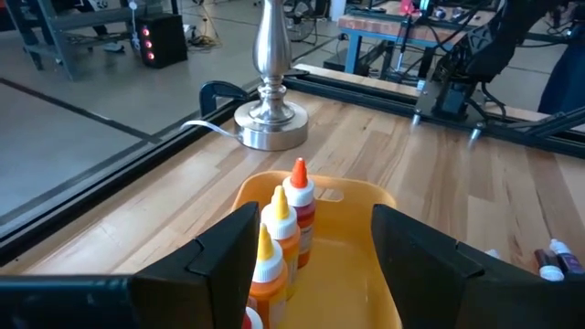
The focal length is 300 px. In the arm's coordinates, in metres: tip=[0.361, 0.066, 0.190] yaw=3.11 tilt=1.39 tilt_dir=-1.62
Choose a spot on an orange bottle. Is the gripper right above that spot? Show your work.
Orange bottle: at (267, 300)
Spot straight below the gripper: below the picture
Offset right in the picture ≈ -0.020 m
Offset up in the picture ≈ 0.043 m
Picture right, in the arm's axes = (cos(yaw), sin(yaw)) = (cos(3.11), sin(3.11)) = (-1.000, 0.032)
Picture up, in the arm's axes = (-sin(yaw), cos(yaw)) = (-0.032, -1.000)
Move = offset right * picture right + offset up * picture up = -0.020 * (-1.000, 0.032) + 0.043 * (-0.032, -1.000) = (0.019, -0.044) m
New position = tip + move = (0.361, 0.066) + (0.019, -0.044) = (0.380, 0.022) m
Length of the move = sqrt(0.019^2 + (-0.044)^2) = 0.048 m
Lined up (within 0.02 m)? 0.048 >= 0.02, so no
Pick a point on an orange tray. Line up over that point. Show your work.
Orange tray: at (342, 298)
Spot straight below the gripper: below the picture
Offset right in the picture ≈ 0.047 m
Offset up in the picture ≈ 0.090 m
Picture right, in the arm's axes = (cos(yaw), sin(yaw)) = (cos(3.11), sin(3.11)) = (-1.000, 0.032)
Picture up, in the arm's axes = (-sin(yaw), cos(yaw)) = (-0.032, -1.000)
Move = offset right * picture right + offset up * picture up = 0.047 * (-1.000, 0.032) + 0.090 * (-0.032, -1.000) = (-0.050, -0.088) m
New position = tip + move = (0.361, 0.066) + (-0.050, -0.088) = (0.311, -0.022) m
Length of the move = sqrt((-0.050)^2 + (-0.088)^2) = 0.101 m
Lined up before moving (within 0.02 m)? 0.101 >= 0.02, so no
